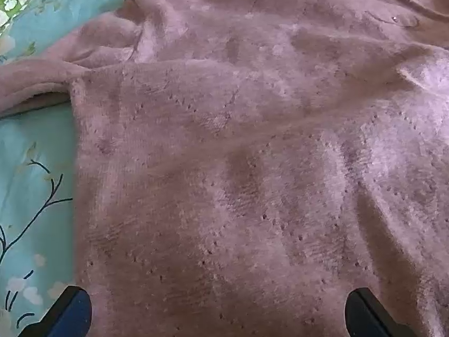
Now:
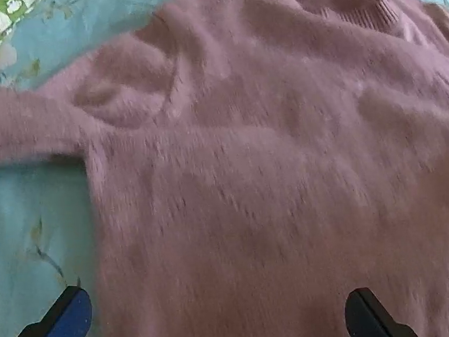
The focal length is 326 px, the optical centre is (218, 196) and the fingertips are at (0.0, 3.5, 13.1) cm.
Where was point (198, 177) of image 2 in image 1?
[152, 88]
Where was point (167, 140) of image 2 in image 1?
[131, 69]
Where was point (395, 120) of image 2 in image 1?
[324, 46]
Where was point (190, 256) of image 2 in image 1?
[146, 142]
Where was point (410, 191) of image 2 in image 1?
[333, 89]
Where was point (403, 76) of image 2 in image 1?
[334, 17]
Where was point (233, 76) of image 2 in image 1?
[188, 31]
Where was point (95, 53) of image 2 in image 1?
[80, 29]
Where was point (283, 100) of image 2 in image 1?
[227, 42]
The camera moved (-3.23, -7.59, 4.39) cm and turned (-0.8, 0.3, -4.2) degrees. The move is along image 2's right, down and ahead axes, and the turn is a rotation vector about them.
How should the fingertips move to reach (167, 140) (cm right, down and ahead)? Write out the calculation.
Same point in image 1: (131, 69)
Lens distortion: too large to triangulate
Depth ~ 19.5 cm
Right of the camera = (x - centre x) * depth / focal length = (167 - 218) * 19.5 / 326 = -3.1 cm
Down from the camera = (y - centre y) * depth / focal length = (140 - 196) * 19.5 / 326 = -3.3 cm
From the fingertips = (right, down, depth) - fingertips = (-3.1, -3.3, 19.5) - (0.0, 3.5, 13.1) = (-3.1, -6.8, 6.4) cm
Between the fingers? no
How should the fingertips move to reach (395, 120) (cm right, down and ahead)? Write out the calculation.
Same point in image 1: (324, 46)
Lens distortion: too large to triangulate
Depth ~ 22.1 cm
Right of the camera ~ 13.7 cm
Down from the camera ~ -5.9 cm
From the fingertips = (right, down, depth) - fingertips = (13.7, -5.9, 22.1) - (0.0, 3.5, 13.1) = (13.7, -9.4, 9.0) cm
Between the fingers? no
